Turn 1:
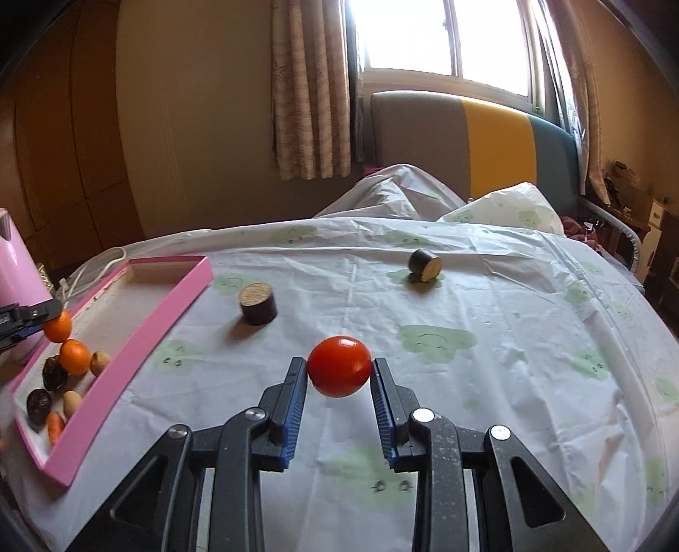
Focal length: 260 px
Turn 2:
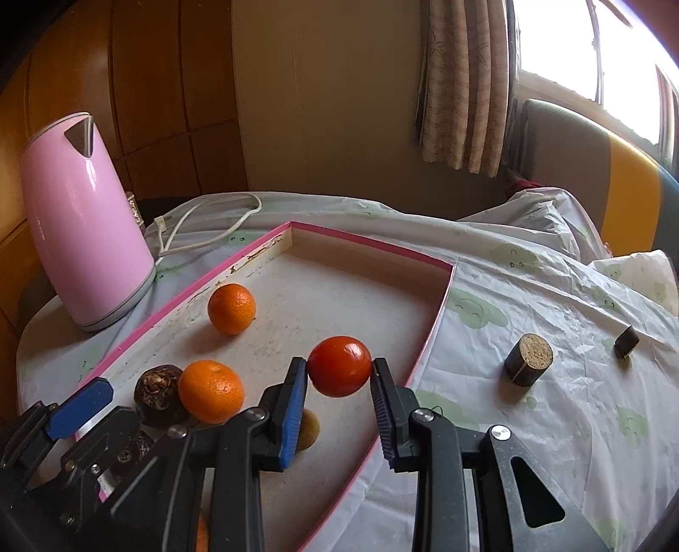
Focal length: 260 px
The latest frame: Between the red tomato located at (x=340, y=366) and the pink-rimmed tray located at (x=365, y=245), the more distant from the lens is the pink-rimmed tray.
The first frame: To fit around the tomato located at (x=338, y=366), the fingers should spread 0.03 meters.
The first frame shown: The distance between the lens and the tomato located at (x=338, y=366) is 0.11 meters.
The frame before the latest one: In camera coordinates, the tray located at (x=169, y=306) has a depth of 0.23 meters.
